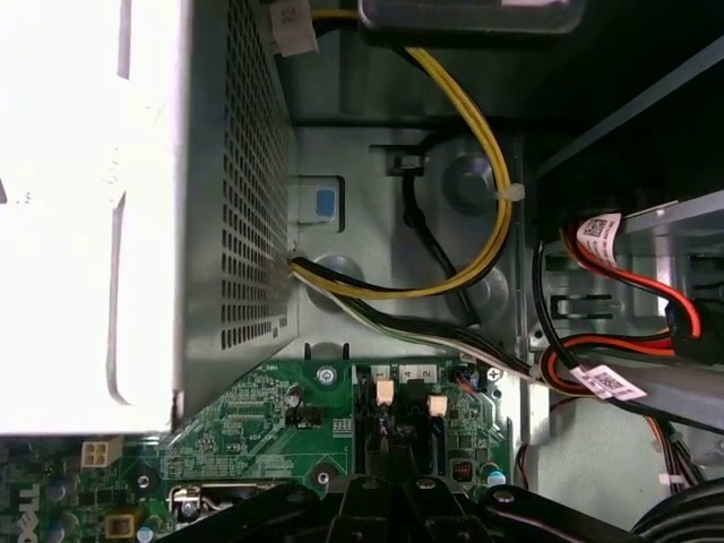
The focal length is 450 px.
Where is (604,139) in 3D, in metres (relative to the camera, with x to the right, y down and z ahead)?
(0.085, -0.048, 0.154)

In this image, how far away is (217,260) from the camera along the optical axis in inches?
2.73

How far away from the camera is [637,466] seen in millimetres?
216

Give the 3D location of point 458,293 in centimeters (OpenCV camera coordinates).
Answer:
(4.5, 0.7, 20.6)

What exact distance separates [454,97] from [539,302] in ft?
0.225

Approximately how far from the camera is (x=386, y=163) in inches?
8.34

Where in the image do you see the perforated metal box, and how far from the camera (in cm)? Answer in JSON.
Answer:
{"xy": [214, 169], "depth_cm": 6.7}

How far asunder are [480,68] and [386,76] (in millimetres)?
33

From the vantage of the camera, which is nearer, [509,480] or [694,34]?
[694,34]

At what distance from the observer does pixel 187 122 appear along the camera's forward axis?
5.5 cm

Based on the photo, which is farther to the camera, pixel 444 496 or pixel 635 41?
pixel 635 41

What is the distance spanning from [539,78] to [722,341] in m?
0.105

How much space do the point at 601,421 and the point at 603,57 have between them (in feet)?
0.529

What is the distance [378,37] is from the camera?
0.201 ft

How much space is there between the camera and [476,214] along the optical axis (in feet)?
0.696

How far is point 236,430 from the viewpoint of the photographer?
0.190 meters

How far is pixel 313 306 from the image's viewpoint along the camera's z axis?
20.5 centimetres

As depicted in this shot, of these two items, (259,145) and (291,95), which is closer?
(259,145)
